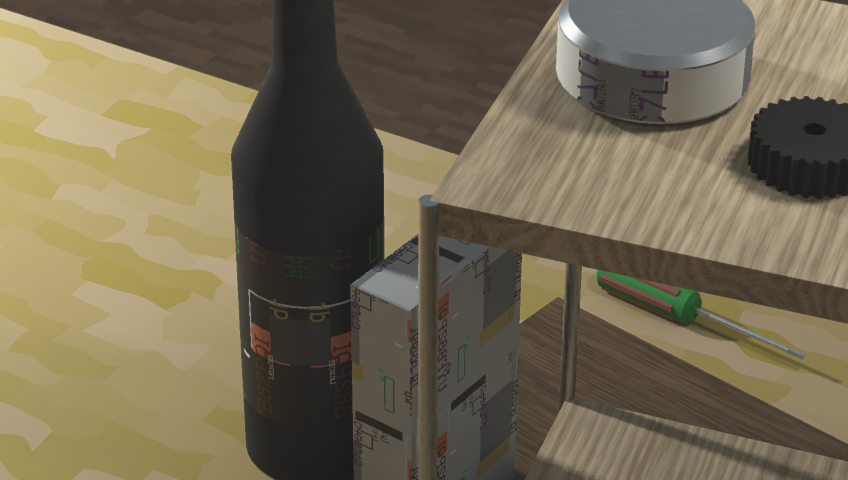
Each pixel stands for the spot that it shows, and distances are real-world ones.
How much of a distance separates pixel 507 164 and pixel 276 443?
0.310 meters

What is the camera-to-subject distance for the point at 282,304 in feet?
3.834

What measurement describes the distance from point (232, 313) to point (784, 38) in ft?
1.417

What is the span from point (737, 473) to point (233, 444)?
10.69 inches

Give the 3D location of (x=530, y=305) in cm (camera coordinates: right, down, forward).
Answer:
(6.3, 3.9, 136.9)

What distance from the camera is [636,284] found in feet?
4.453

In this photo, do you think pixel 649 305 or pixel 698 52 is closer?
pixel 698 52

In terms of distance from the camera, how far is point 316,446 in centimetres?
121.9

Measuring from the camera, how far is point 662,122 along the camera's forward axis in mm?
989

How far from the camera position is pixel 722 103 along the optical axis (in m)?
0.994

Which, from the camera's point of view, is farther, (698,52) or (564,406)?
(564,406)

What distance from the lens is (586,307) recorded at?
1367 millimetres

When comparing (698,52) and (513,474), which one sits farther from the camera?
(513,474)

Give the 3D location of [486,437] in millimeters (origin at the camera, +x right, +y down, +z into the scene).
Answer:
(32, 101, 1196)

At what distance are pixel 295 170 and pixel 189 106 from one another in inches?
17.22

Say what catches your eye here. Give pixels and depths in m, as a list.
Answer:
- box (463, 363): 1.146 m
- gear (801, 147): 0.950 m

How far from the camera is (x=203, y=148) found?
1.507m

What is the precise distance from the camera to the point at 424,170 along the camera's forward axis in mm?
1487
